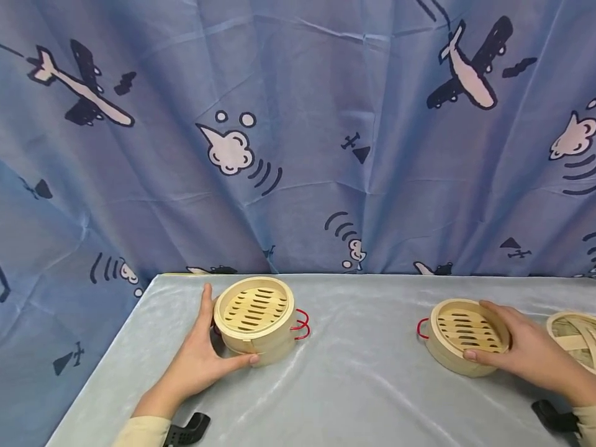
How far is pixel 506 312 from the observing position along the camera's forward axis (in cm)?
45.9

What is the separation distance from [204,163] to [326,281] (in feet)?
1.186

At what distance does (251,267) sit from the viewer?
0.684 metres

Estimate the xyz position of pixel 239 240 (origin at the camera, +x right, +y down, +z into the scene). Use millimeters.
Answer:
(-121, 39, 624)

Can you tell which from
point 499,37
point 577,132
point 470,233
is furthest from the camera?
point 470,233

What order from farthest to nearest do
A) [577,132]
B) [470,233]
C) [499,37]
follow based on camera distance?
[470,233]
[577,132]
[499,37]

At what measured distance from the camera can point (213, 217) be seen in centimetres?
59.1

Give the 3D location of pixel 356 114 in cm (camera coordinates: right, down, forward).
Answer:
(9.0, -18.6, 45.5)

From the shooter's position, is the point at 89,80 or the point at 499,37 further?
the point at 89,80

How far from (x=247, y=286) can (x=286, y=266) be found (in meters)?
0.146

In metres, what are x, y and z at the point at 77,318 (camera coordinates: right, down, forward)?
(-0.363, 0.174, 0.520)

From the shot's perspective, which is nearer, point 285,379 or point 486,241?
point 285,379

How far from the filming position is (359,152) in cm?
48.3

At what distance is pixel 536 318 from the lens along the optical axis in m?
0.552

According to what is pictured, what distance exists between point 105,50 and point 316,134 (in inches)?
12.40

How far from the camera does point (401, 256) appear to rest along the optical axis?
0.630 meters

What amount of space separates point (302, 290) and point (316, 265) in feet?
0.250

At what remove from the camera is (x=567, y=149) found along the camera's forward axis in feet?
1.494

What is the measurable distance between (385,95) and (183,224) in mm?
456

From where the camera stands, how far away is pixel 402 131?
1.441 feet

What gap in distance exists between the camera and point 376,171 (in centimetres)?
48.0

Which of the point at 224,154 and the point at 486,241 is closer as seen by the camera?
the point at 224,154

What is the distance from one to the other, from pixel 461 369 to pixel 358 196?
1.202 ft
